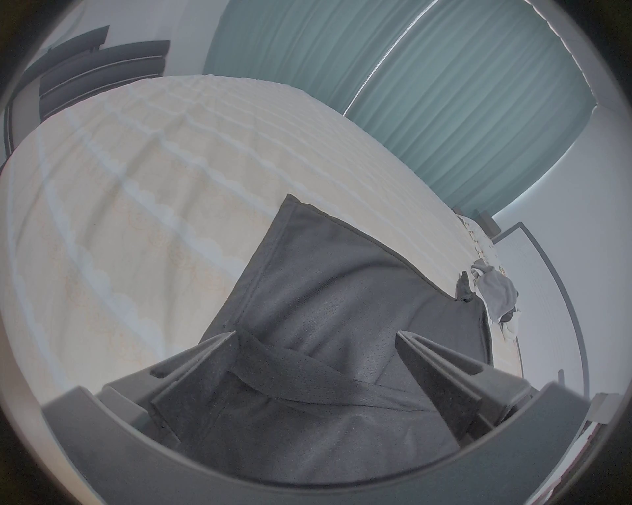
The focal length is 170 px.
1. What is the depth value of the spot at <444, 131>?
That's 38.4 inches.
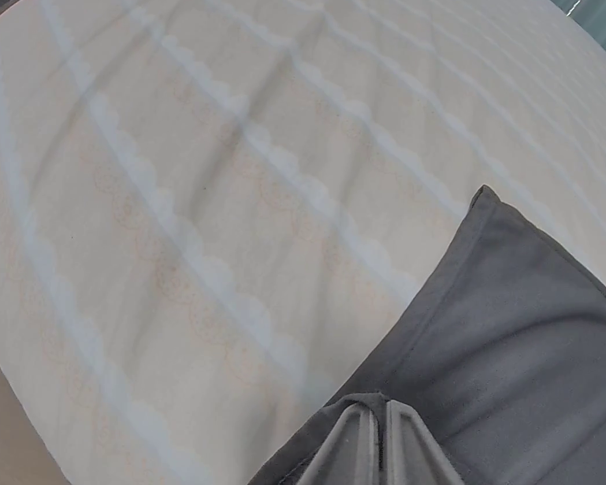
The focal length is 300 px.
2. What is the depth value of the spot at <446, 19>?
That's 13.0 inches.
